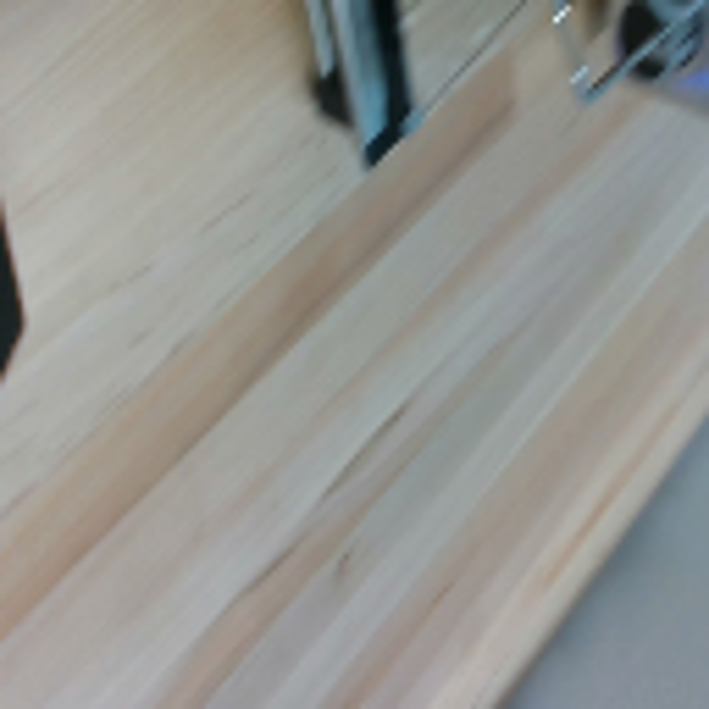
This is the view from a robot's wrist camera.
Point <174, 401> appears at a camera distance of 11.5 in.
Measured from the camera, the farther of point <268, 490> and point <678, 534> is point <678, 534>.
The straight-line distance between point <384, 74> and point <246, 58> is 2.1 in.
